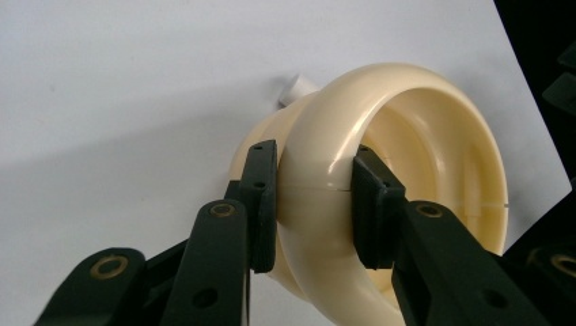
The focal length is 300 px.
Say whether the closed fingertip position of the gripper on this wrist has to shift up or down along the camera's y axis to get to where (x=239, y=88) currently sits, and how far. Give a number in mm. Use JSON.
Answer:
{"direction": "up", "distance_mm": 56}

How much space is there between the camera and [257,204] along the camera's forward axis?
7.5cm

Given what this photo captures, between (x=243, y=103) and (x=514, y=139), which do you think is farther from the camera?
(x=514, y=139)

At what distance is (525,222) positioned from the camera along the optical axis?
1.203 ft

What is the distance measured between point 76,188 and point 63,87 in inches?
2.27

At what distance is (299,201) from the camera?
85 mm

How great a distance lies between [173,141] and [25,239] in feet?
0.289

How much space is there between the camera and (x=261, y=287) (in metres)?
0.196

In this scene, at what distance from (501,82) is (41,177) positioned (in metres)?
0.510

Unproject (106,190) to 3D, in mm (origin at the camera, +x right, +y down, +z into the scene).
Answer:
(-103, 16, 166)

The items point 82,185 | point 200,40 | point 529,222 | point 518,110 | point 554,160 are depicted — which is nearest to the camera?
point 82,185

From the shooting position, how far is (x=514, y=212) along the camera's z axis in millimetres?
358

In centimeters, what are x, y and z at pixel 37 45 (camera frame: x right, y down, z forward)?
(-14.0, -6.6, 16.3)

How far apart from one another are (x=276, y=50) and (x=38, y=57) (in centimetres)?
15.2

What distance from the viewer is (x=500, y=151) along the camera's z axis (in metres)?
0.369

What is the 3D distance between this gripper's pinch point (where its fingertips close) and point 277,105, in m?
0.126

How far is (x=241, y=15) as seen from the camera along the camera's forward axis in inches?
8.96

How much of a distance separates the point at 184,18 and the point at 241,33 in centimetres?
4.2

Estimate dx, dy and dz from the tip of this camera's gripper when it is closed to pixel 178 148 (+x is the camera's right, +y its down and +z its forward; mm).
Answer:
(-80, -11, 76)

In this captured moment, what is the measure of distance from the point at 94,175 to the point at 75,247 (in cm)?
3.9

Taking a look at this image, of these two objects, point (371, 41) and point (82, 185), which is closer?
point (82, 185)

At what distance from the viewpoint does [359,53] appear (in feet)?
0.920

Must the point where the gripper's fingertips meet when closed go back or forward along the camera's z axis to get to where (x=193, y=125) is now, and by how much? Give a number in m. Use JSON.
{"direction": "forward", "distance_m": 0.084}

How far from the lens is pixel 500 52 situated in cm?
42.1

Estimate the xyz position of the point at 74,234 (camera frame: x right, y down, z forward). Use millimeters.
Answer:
(-114, 38, 155)

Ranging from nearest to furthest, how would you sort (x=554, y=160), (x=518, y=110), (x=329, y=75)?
(x=329, y=75), (x=518, y=110), (x=554, y=160)

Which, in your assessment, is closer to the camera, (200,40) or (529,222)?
(200,40)
